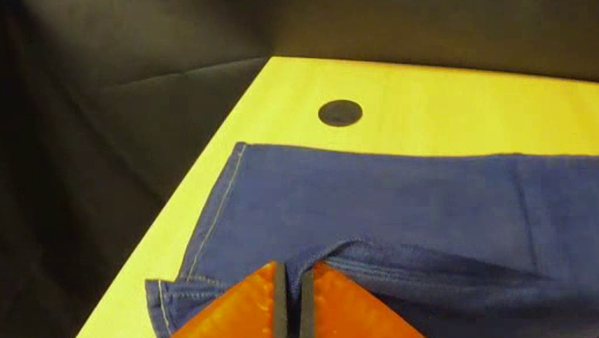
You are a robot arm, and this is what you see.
How far into the scene is the spot at pixel (115, 31), counting from the camera?
1: 85.4 cm
2: 45.2 cm
2
Estimate the camera's range to the spot at pixel (592, 40).
1: 66.7 cm
2: 135.8 cm
3: 32.7 cm
3
How far does the spot at pixel (209, 201) sit from the spot at pixel (592, 40)?
1: 48.5 cm
2: 22.2 cm
1
Could you estimate how far the spot at pixel (209, 201) is from the camera?
1: 9.0 cm
2: 13.7 cm
3: 20.7 cm
4: 31.4 cm
4
